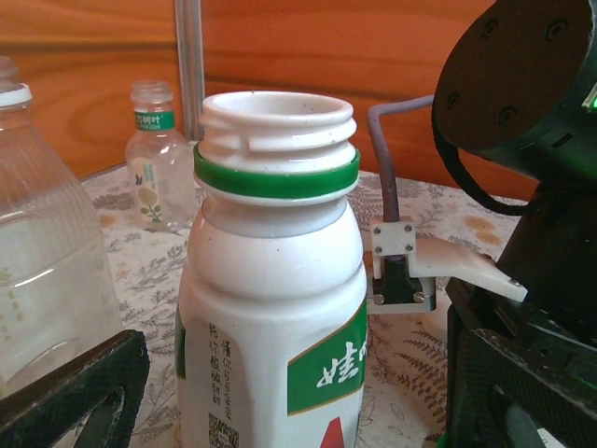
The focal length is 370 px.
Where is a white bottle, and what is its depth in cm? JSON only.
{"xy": [270, 308], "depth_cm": 8.3}
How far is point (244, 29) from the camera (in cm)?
68.4
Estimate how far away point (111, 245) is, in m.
0.390
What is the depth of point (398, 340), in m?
0.292
